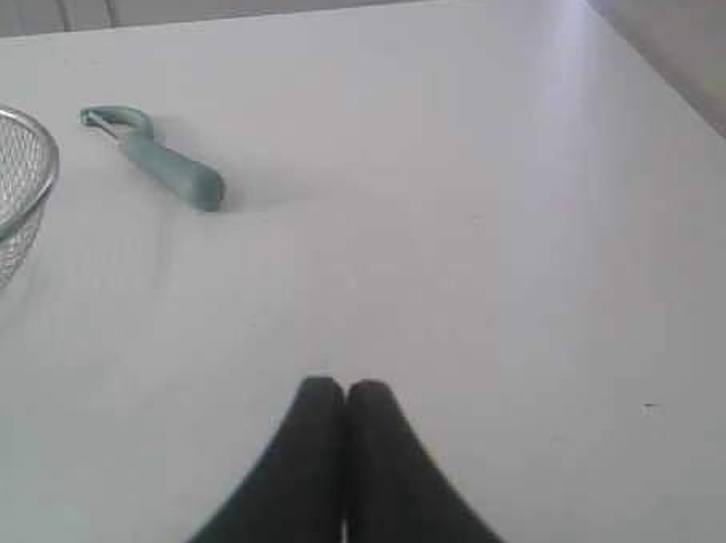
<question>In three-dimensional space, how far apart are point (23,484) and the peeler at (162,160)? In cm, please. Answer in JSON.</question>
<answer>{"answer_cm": 21.7}</answer>
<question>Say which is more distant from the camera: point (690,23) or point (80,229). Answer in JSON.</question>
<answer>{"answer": "point (690,23)"}</answer>
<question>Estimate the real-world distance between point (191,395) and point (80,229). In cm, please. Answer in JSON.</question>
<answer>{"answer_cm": 15.2}</answer>
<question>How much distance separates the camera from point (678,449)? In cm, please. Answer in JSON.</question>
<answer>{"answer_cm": 29.9}</answer>
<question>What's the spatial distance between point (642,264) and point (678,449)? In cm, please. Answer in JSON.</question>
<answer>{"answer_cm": 11.2}</answer>
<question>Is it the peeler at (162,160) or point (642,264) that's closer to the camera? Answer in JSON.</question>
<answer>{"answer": "point (642,264)"}</answer>
